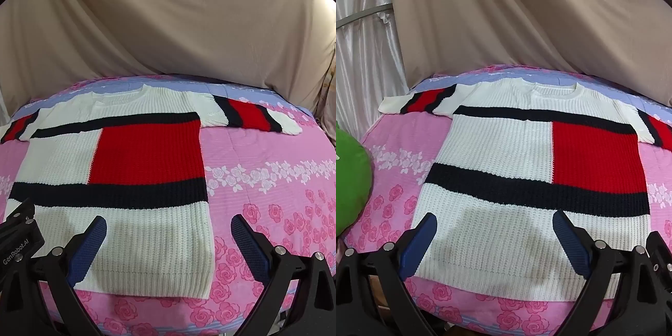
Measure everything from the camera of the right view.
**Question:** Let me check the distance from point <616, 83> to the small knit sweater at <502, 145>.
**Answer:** about 61.7 cm

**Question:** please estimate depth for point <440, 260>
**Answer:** about 18.0 cm

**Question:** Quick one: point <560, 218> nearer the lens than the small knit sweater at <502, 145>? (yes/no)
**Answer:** yes

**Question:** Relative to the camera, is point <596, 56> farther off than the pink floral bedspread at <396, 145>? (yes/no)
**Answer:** yes

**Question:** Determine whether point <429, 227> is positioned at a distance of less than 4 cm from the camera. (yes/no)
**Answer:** no

